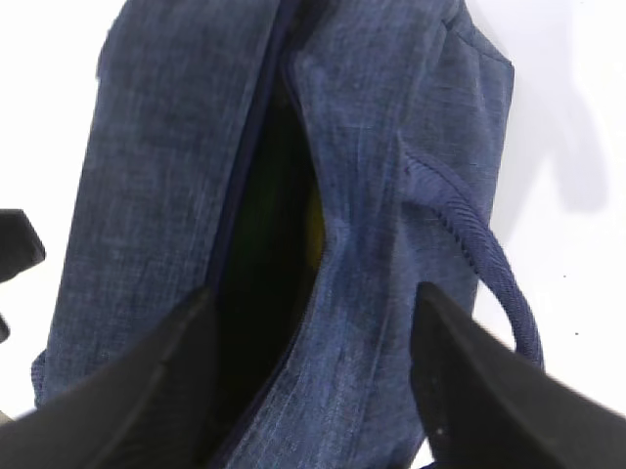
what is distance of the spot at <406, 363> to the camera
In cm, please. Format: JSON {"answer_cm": 15.4}
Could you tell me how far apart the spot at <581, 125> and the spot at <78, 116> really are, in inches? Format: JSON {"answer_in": 15.5}
